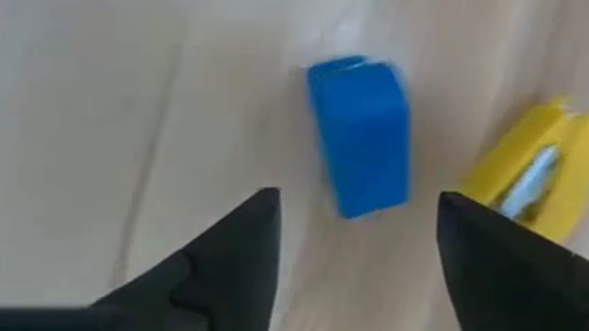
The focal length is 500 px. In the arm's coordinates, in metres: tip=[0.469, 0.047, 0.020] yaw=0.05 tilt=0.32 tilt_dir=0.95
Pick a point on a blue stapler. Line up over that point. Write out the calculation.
Blue stapler: at (361, 135)
Going straight down, the gripper lands at: (348, 195)
Offset right in the picture ≈ 0.002 m
Offset up in the picture ≈ 0.015 m
Picture right, in the arm's axes = (cos(yaw), sin(yaw)) = (cos(0.05), sin(0.05)) = (0.999, 0.050)
Picture up, in the arm's axes = (-sin(yaw), cos(yaw)) = (-0.050, 0.999)
Move = offset right × picture right + offset up × picture up = 0.002 × (0.999, 0.050) + 0.015 × (-0.050, 0.999) = (0.001, 0.015) m
New position = tip + move = (0.469, 0.047) + (0.001, 0.015) = (0.470, 0.062) m
Length of the move = √(0.001² + 0.015²) = 0.015 m
Lined up before the move (within 0.02 m)? 0.015 < 0.02, so yes
